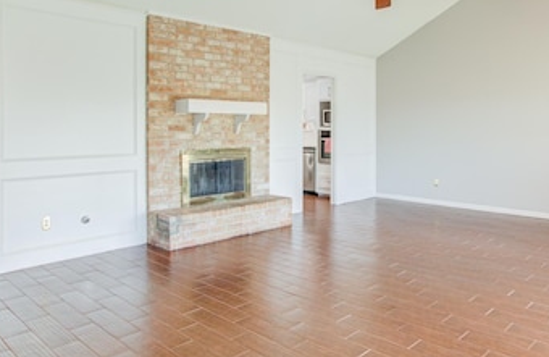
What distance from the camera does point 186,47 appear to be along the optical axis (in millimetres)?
5400

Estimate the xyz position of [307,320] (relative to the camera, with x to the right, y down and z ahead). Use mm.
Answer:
(237, 959, 3281)

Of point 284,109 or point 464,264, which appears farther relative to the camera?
point 284,109

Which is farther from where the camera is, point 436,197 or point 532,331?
point 436,197

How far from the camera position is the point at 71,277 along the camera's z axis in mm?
4276

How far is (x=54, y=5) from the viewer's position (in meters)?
4.41

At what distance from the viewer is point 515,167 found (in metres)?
6.73

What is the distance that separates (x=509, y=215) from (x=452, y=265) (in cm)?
289

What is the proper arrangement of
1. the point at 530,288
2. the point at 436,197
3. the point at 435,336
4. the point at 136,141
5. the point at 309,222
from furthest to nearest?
the point at 436,197
the point at 309,222
the point at 136,141
the point at 530,288
the point at 435,336

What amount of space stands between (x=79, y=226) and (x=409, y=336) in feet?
11.3

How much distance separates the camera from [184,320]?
10.9 ft

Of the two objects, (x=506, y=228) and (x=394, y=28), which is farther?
(x=394, y=28)

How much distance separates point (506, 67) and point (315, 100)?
3.41 m

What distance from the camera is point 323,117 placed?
8.50m

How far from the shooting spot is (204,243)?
5321 millimetres

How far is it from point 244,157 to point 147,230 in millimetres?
1540

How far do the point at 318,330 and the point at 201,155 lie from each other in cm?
306

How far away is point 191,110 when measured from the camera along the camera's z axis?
17.1ft

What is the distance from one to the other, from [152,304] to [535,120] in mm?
5790

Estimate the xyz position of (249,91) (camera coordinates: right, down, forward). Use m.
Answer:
(-0.33, -1.19, 6.11)

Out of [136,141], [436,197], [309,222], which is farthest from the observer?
[436,197]

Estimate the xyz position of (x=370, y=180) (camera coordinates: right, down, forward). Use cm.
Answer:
(179, 0, 843)

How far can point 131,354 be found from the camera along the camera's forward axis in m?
2.86
